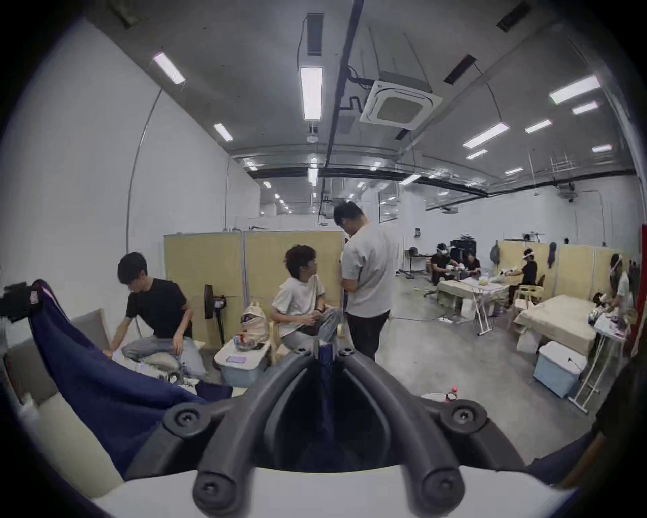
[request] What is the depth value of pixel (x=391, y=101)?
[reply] around 2.00 m
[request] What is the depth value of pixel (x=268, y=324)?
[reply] around 1.80 m
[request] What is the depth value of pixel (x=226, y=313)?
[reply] around 1.78 m
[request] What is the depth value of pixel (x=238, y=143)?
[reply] around 5.89 m
